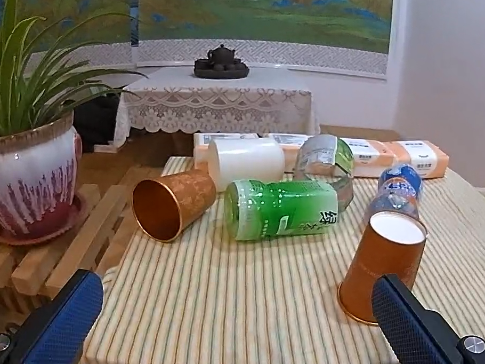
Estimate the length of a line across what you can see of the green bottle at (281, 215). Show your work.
Physical size ≈ 5.9 cm
Edge pixels: (281, 182), (281, 235)
Apparent size = 235 - 182 = 53 px
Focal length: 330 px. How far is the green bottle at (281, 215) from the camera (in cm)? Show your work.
Depth = focal length × physical size / apparent size = 330 × 5.9 / 53 = 36.7 cm
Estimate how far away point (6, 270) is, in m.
0.328
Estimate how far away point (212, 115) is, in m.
1.214
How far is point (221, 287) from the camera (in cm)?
30.2
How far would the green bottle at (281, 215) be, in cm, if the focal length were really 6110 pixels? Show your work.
Depth = focal length × physical size / apparent size = 6110 × 5.9 / 53 = 680.2 cm
